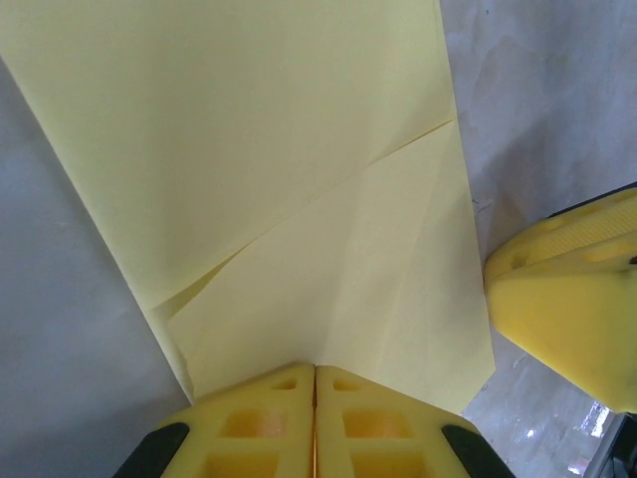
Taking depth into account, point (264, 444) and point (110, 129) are 5.5 cm apart.
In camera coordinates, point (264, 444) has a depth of 5.9 cm.
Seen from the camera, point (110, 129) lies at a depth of 6.2 cm.
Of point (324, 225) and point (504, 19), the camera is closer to point (324, 225).
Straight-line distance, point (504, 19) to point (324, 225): 9.2 cm.
